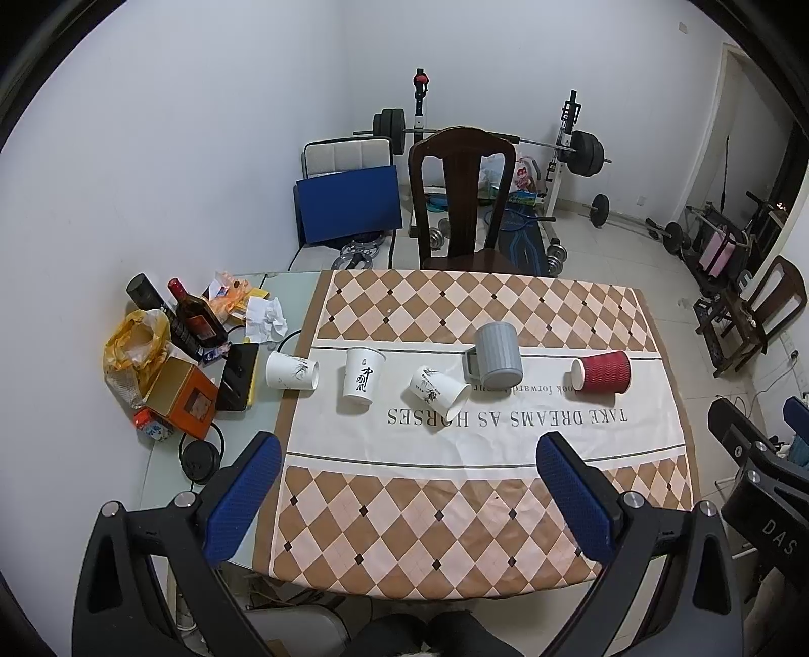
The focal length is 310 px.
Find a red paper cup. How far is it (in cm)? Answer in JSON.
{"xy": [605, 373], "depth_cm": 47.2}
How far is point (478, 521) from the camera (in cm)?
40.3
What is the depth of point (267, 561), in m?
0.360
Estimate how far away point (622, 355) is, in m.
0.474
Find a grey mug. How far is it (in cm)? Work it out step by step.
Pixel: (493, 363)
Opposite edges: (486, 324), (496, 389)
Size in pixels = √((496 − 486)² + (389 − 324)²) = 66 px
Actual size ≈ 11.3 cm
Depth = focal length × actual size ÷ size in pixels = 310 × 11.3 ÷ 66 = 53.1 cm
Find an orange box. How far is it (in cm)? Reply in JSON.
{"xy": [181, 395], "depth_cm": 41.3}
